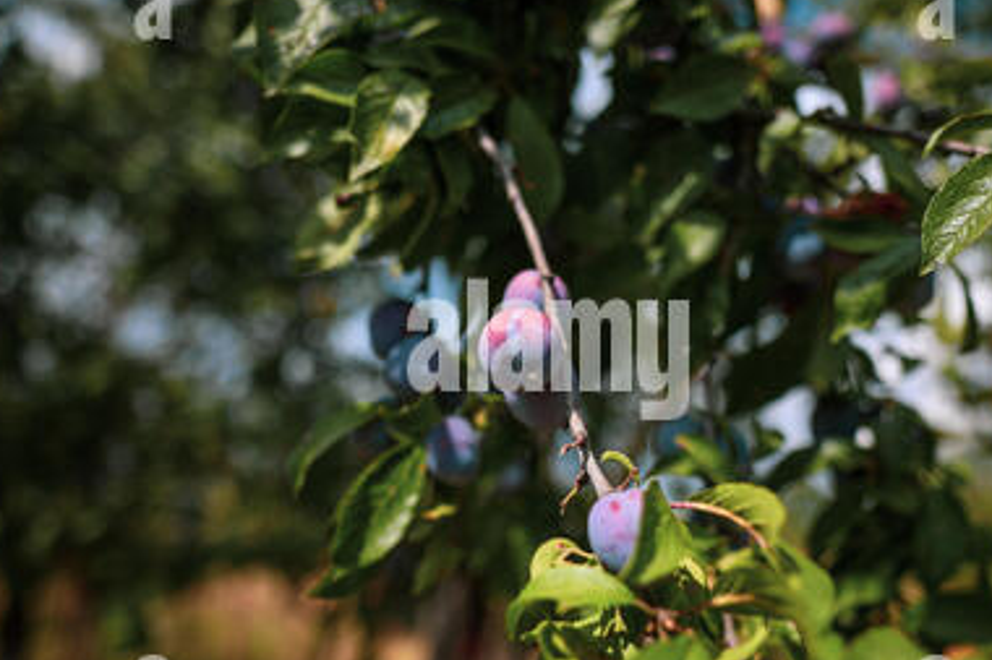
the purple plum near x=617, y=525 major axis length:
0.038 meters
